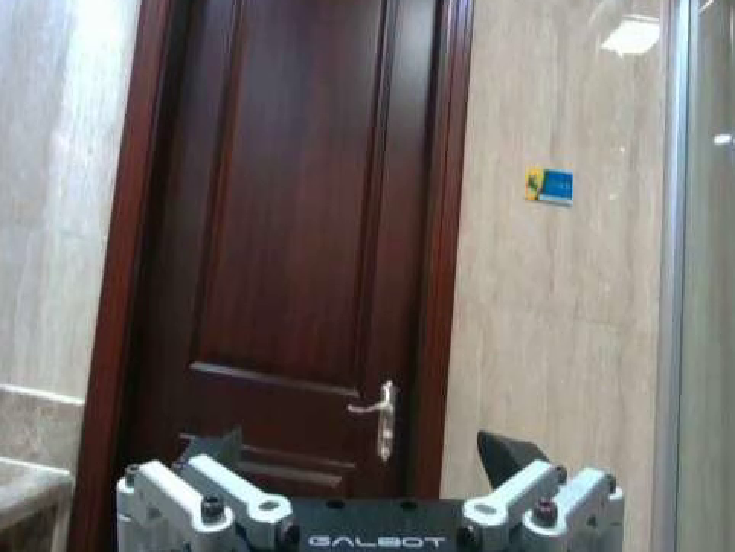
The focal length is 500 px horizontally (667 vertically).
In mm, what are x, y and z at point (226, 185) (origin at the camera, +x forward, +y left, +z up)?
(1299, 373, 180)

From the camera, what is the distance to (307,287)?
1.292m

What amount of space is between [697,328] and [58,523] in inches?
58.50

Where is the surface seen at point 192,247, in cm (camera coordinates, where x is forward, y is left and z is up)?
(126.5, 45.2, 5.5)

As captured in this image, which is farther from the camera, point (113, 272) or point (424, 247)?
point (424, 247)

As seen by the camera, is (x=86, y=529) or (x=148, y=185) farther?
(x=148, y=185)

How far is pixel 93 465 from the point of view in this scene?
1069mm

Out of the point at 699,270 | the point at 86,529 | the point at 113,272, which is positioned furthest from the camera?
the point at 699,270

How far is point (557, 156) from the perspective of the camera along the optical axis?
128.4cm

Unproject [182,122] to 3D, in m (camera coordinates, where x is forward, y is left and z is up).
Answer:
(1.296, 0.491, 0.305)

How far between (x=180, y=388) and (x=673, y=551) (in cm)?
117.9

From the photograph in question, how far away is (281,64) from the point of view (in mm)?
1343

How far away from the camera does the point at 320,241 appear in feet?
4.289

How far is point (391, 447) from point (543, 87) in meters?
0.785

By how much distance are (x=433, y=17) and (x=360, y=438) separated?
87.0cm

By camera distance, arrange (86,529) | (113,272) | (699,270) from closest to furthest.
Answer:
(86,529) → (113,272) → (699,270)

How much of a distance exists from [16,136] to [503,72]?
4.063 ft

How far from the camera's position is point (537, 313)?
1235 mm

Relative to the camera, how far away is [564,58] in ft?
4.304

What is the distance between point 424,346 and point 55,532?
88.1 centimetres

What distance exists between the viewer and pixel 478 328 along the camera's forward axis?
1219mm

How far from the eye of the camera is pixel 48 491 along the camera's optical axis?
3.267ft
